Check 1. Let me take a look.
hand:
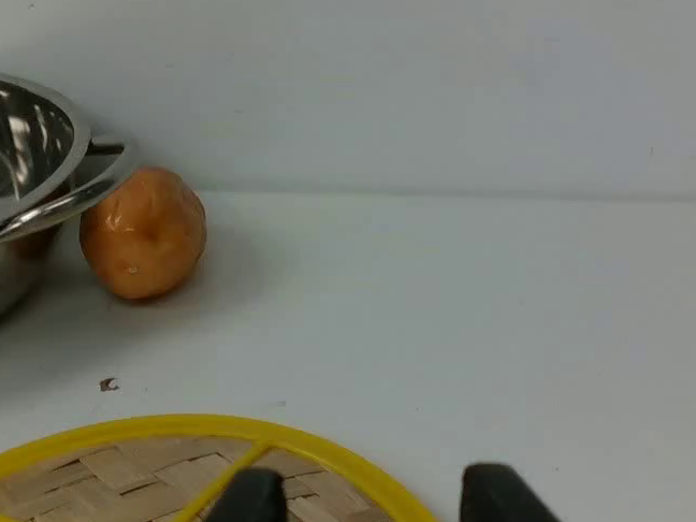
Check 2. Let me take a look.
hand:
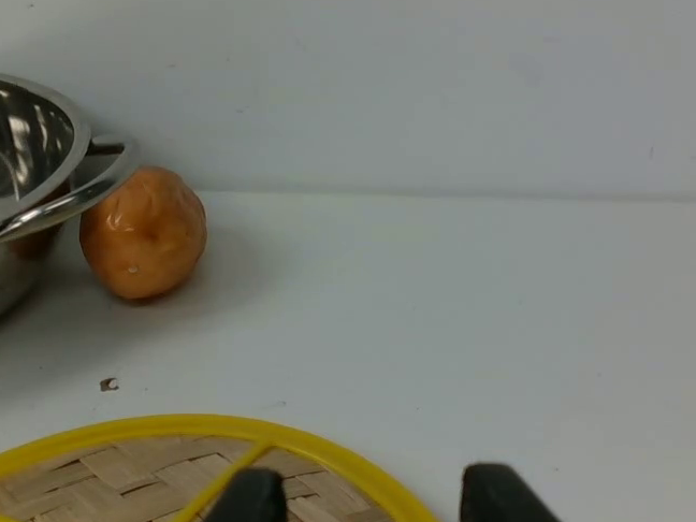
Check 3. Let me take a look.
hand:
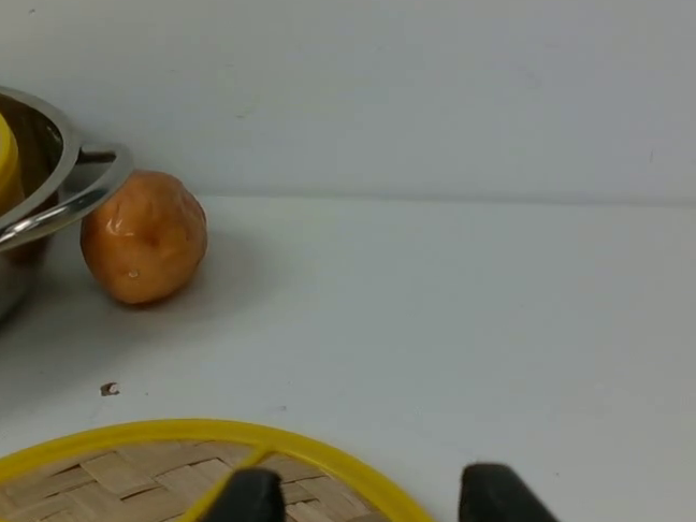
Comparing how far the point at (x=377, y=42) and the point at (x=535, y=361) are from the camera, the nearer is the point at (x=535, y=361).
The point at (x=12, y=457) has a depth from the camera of 378 millimeters.
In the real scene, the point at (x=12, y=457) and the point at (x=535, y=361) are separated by 226 millimeters, point to point.
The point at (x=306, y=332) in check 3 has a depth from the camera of 465 millimeters.
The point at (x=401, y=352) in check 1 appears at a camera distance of 444 millimeters.
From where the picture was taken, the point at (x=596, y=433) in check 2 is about 390 millimeters away.
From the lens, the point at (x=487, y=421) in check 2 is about 397 millimeters away.
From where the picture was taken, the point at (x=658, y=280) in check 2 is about 498 millimeters away.
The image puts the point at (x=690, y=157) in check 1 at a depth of 564 millimeters.
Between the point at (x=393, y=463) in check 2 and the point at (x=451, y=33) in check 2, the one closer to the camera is the point at (x=393, y=463) in check 2.
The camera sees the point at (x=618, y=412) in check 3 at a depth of 405 millimeters.
